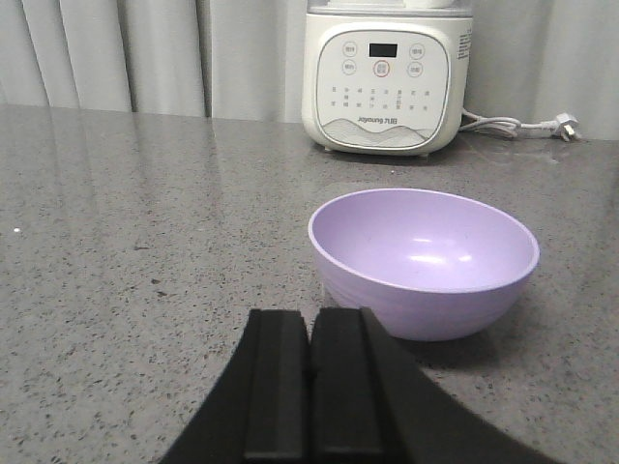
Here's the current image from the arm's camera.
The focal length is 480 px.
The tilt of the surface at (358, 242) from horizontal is 58°.
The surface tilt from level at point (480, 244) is 59°.
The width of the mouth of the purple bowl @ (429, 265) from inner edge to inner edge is 126 millimetres.
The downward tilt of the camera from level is 27°.
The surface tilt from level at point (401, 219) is 56°.
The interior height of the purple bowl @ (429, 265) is 47 millimetres.
